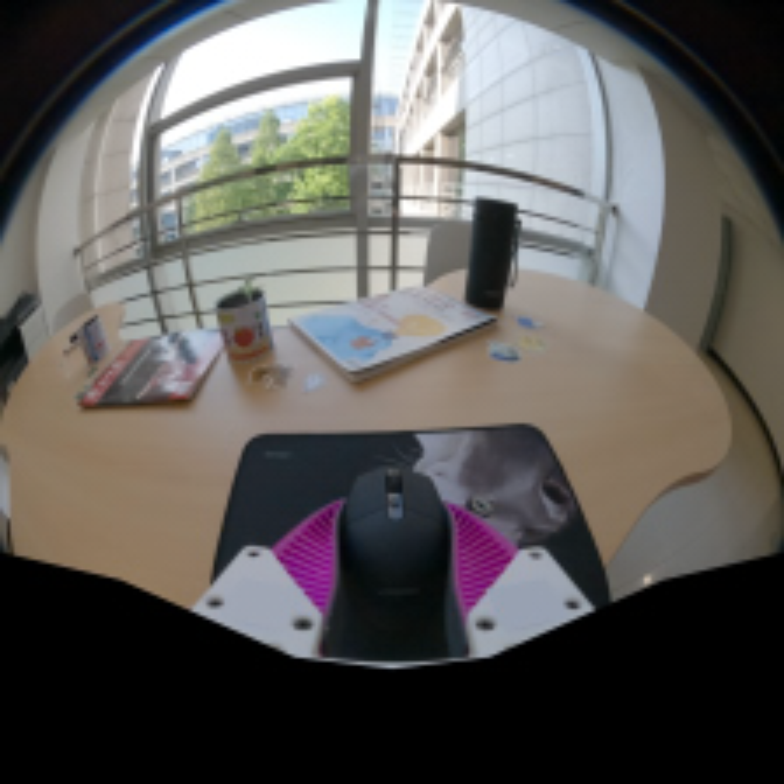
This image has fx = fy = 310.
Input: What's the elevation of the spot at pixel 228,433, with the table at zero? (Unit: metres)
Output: 0.000
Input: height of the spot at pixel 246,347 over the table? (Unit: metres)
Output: 0.027
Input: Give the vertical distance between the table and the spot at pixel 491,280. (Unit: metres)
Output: 0.061
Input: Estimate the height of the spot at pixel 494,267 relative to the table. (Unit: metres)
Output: 0.085
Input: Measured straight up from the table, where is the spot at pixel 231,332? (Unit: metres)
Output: 0.052
